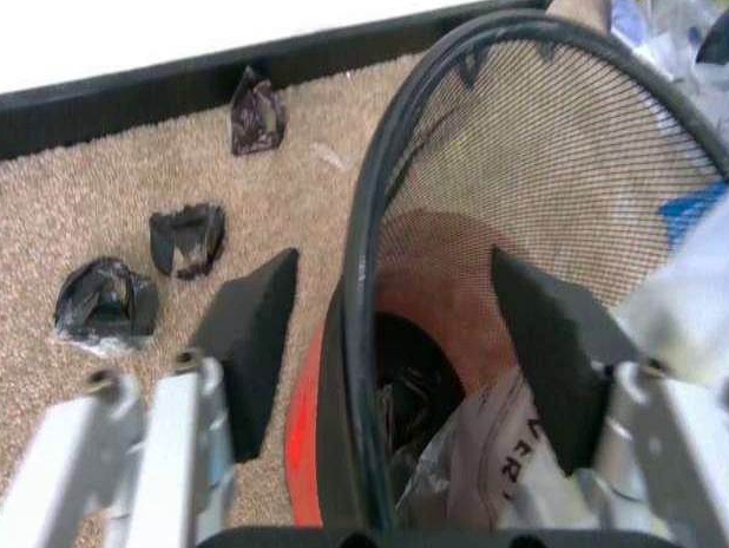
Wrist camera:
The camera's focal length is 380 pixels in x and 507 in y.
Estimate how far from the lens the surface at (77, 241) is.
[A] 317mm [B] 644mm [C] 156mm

[A] 317mm

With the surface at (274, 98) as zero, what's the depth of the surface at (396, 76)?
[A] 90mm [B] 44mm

[A] 90mm

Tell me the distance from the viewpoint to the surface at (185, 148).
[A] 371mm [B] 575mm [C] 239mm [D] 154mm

[A] 371mm

